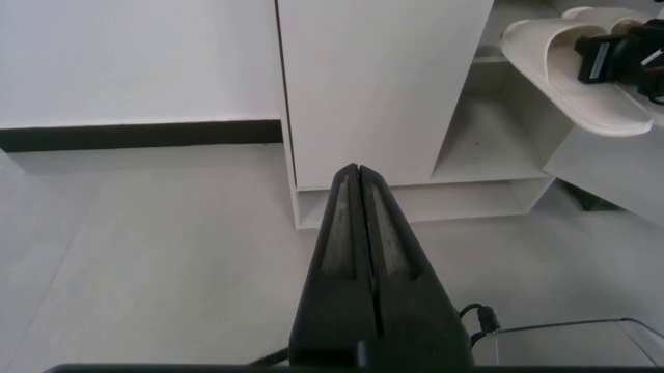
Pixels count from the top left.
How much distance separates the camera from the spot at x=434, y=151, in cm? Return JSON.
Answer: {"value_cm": 50.9}
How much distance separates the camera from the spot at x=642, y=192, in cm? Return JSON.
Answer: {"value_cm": 49.9}
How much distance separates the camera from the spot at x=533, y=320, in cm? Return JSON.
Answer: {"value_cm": 53.0}
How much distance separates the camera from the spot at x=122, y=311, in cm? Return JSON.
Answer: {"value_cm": 52.5}
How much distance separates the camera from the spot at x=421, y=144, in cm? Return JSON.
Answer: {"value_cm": 49.7}
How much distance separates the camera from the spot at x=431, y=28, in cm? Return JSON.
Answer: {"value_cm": 36.8}
